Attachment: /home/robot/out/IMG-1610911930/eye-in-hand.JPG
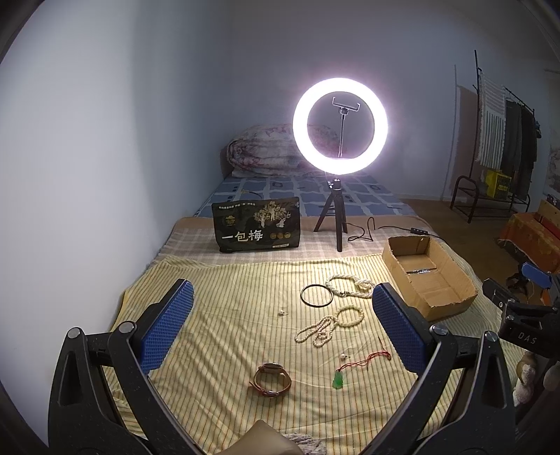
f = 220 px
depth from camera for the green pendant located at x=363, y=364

Roughly 29.1 cm.

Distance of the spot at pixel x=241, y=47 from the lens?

Roughly 132.1 cm.

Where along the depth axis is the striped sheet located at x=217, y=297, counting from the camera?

Roughly 43.8 cm.

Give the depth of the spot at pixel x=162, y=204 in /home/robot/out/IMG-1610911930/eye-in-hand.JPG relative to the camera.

Roughly 62.2 cm.

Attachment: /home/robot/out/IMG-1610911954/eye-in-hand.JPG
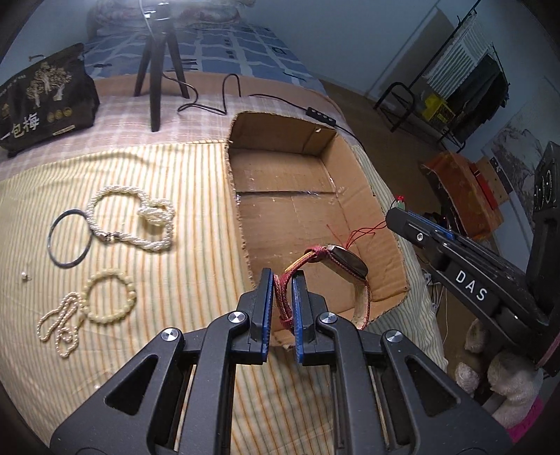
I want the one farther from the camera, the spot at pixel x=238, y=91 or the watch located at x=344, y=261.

The spot at pixel x=238, y=91.

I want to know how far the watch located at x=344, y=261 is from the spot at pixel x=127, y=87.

Roughly 48.4 cm.

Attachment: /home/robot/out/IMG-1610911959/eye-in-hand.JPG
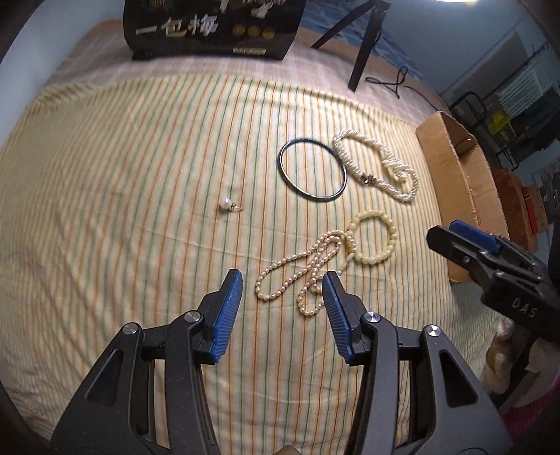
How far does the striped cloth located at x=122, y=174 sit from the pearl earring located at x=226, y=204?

Roughly 9.8 cm.

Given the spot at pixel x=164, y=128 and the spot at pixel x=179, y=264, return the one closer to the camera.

The spot at pixel x=179, y=264.

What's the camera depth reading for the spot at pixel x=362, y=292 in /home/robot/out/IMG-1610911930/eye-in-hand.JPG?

Roughly 45.1 cm.

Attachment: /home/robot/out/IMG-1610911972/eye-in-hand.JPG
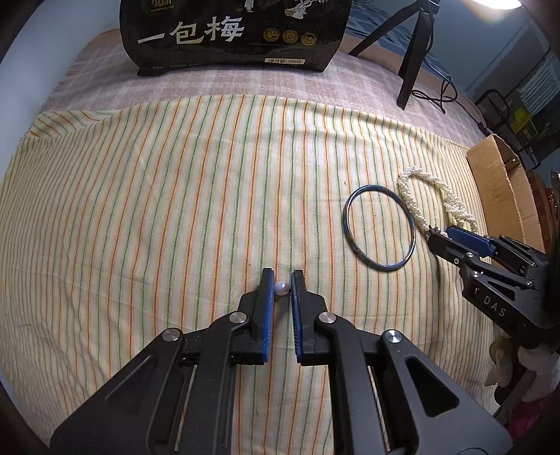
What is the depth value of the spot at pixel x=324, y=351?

Roughly 6.6 cm.

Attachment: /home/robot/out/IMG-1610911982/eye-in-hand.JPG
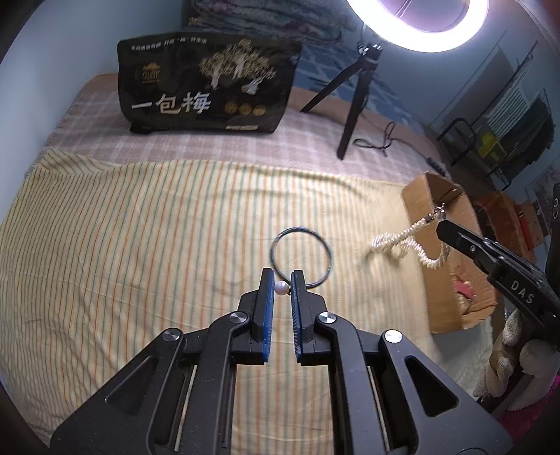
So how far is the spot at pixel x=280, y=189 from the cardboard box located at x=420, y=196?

Roughly 22.6 cm.

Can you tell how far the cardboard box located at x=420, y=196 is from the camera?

Roughly 29.4 cm.

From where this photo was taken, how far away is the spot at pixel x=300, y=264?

Roughly 23.1 cm.

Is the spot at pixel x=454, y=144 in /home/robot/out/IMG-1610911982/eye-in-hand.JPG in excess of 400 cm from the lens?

Nope.

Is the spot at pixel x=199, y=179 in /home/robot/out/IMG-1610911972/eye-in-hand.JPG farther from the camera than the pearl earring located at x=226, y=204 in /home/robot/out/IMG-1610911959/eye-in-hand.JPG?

Nope.

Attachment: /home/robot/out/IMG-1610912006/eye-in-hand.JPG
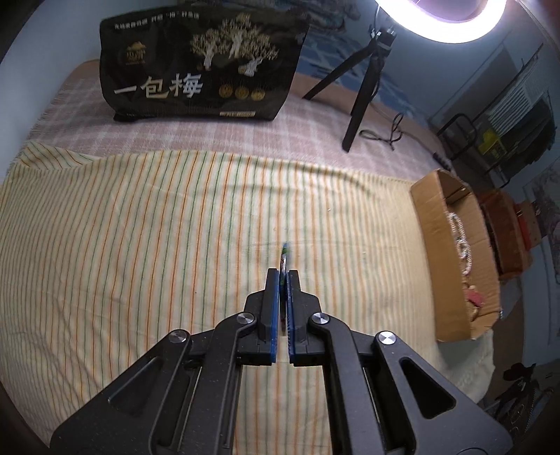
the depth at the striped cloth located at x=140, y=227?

Roughly 16.6 cm.

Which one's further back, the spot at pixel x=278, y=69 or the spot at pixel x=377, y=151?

The spot at pixel x=377, y=151.

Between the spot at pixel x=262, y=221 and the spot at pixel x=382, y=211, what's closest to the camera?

The spot at pixel x=262, y=221.

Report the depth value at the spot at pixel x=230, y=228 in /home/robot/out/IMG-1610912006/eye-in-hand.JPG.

Roughly 19.6 cm.

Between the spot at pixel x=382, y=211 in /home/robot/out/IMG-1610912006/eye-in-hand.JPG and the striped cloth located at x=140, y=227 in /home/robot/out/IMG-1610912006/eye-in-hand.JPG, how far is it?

Roughly 28.4 cm.

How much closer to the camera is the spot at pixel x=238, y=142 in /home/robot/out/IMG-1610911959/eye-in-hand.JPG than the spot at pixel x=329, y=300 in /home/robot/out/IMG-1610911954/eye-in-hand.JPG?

4.2 cm.

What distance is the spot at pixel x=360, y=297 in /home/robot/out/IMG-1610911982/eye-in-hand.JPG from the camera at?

Roughly 23.2 cm.

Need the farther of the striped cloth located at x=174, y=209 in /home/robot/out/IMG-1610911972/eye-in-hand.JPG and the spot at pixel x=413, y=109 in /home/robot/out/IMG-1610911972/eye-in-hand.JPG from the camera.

The spot at pixel x=413, y=109 in /home/robot/out/IMG-1610911972/eye-in-hand.JPG.

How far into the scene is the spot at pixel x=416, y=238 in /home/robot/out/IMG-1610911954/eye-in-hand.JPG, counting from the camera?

Roughly 13.0 cm.

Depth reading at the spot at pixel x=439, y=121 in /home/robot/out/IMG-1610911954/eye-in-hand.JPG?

Roughly 154.2 cm.

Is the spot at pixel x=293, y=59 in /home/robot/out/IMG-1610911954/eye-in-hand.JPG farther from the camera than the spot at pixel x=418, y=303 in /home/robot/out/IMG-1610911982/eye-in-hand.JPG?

Yep.

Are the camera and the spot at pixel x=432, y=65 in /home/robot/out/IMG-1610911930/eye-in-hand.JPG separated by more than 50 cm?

Yep.

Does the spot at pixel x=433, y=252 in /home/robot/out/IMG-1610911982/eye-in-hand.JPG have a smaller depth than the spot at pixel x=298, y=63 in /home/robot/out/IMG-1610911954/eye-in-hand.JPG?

Yep.

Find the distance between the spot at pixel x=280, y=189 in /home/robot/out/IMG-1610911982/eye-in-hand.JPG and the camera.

Roughly 26.8 cm.

